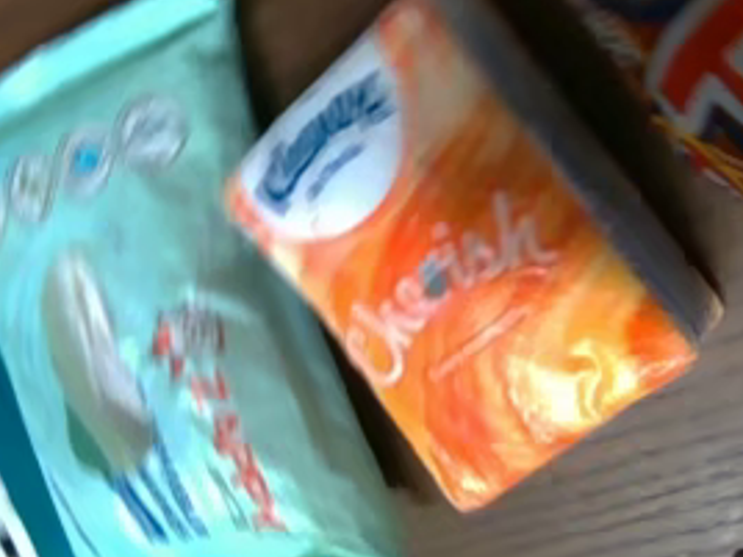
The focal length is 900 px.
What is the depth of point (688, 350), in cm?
13.3
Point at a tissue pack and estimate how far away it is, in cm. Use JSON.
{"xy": [478, 278], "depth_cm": 13.7}
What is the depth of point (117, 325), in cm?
16.6
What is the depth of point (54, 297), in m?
0.174
